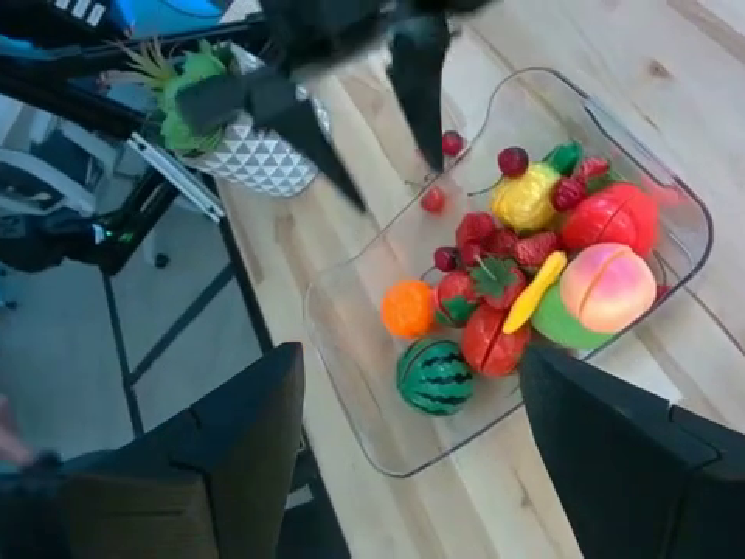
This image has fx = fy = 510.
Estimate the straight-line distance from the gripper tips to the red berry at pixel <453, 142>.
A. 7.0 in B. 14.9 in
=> B. 14.9 in
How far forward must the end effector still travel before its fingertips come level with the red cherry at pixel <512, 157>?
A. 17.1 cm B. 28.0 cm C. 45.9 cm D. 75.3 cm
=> B. 28.0 cm
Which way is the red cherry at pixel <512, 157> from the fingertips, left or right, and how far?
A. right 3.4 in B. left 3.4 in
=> A. right 3.4 in
